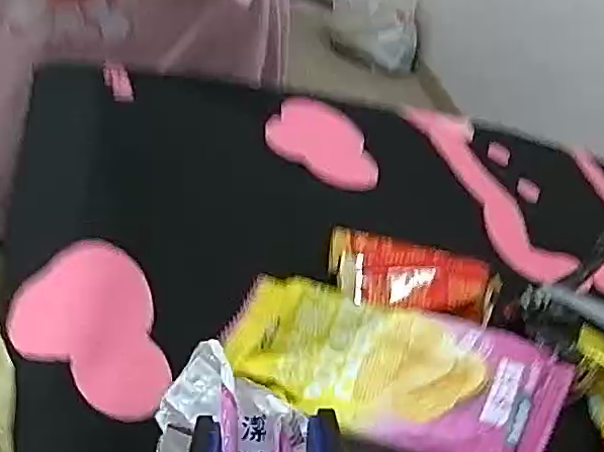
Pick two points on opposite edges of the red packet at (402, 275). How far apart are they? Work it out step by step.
Physical size ~ 8.0 cm
Endpoints: (329, 260), (493, 295)
Apparent size = sqrt((493 - 329)**2 + (295 - 260)**2) = 168 px
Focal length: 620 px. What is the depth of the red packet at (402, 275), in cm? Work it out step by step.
Distance = focal length * physical size / apparent size = 620 * 8.0 / 168 = 29.5 cm
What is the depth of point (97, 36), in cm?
42.0
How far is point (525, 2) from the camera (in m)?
1.27
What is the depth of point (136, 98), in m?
0.37
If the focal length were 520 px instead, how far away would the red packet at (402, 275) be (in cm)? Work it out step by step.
Distance = focal length * physical size / apparent size = 520 * 8.0 / 168 = 24.8 cm
